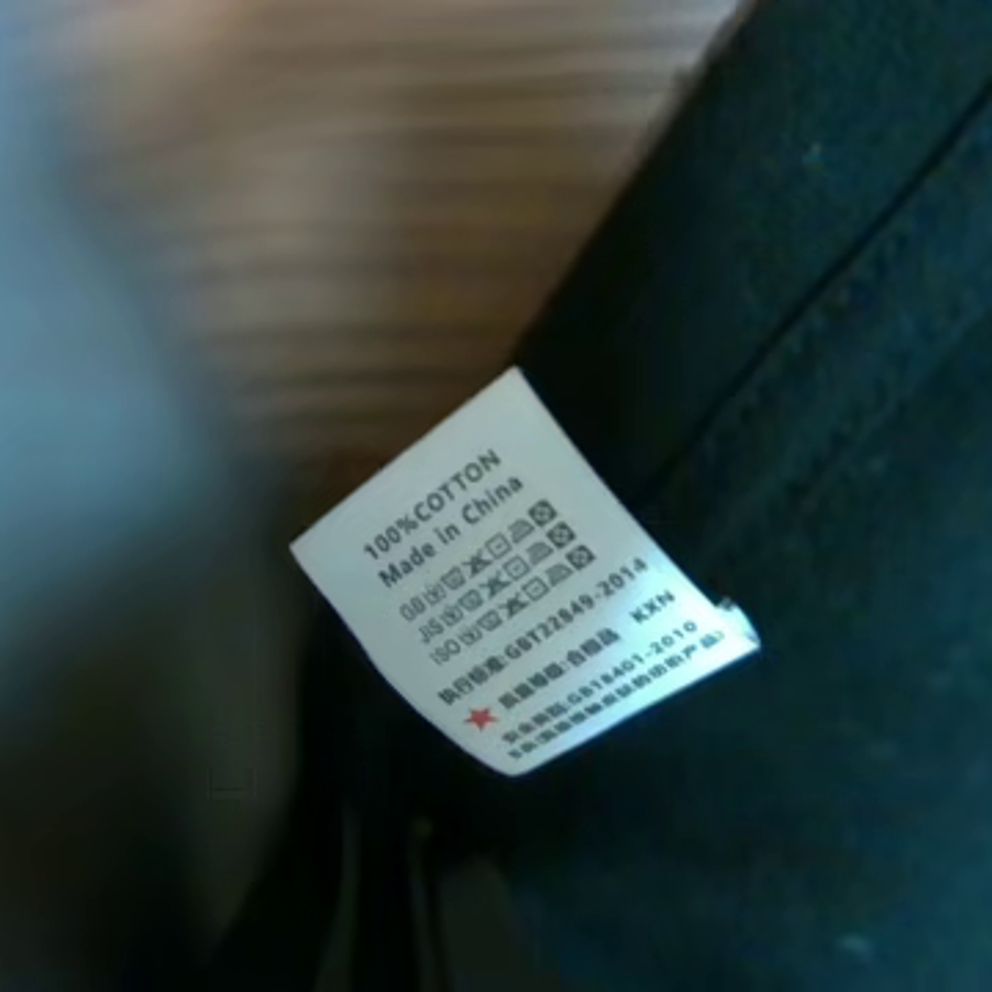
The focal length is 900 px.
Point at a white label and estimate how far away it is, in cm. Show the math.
Position in the image: (533, 624)
Endpoints: (409, 452), (622, 719)
Apparent size = √((622 - 409)² + (719 - 452)²) = 342 px
Actual size ≈ 3.5 cm
Depth = focal length × actual size / apparent size = 900 × 3.5 / 342 = 9.2 cm
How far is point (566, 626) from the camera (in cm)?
9.0
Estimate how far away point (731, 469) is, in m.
0.083
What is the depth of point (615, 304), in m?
0.082
